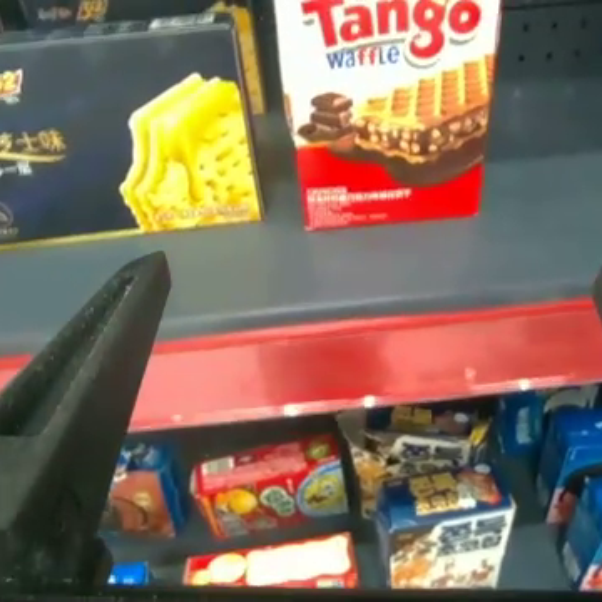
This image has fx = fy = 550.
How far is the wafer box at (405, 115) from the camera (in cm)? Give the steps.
True size ≈ 9.5 cm
Edge pixels: (288, 115), (489, 115)
Size in the image = 489 − 288 = 201 px
Distance from the camera = focal length × true size / size in the image = 550 × 9.5 / 201 = 26.0 cm
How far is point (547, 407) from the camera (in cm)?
60.1
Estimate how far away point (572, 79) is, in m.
0.461
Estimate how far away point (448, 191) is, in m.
0.284
